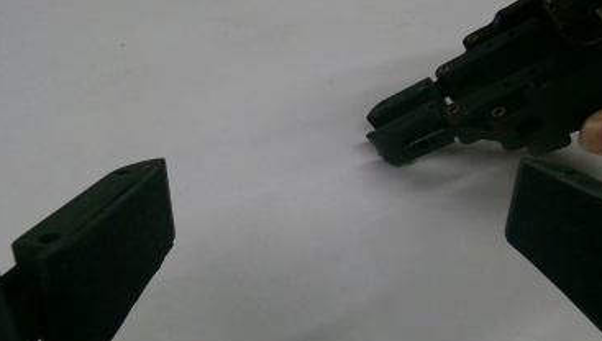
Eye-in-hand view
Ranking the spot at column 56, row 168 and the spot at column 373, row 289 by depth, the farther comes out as the spot at column 56, row 168.
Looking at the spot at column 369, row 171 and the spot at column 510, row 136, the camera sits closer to the spot at column 510, row 136.
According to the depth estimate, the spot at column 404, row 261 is 16.8 cm from the camera.
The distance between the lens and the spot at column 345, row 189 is 19.0 cm.
